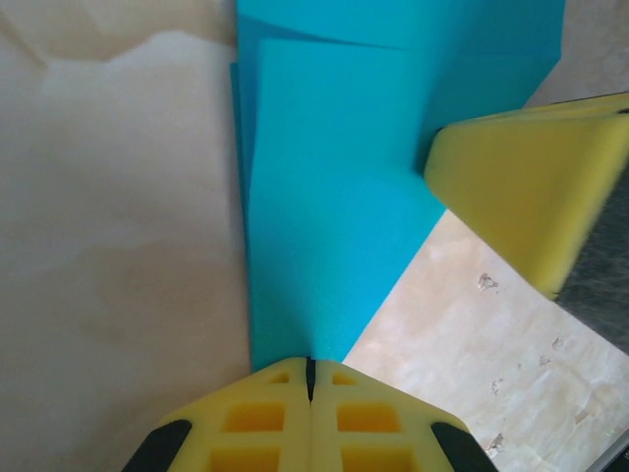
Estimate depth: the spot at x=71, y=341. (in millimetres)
66
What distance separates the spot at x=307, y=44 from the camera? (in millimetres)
72
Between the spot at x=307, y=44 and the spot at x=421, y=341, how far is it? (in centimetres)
9.2
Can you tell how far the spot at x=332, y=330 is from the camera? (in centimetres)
9.8
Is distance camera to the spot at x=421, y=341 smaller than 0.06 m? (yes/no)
no
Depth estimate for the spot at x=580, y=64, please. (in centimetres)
12.4
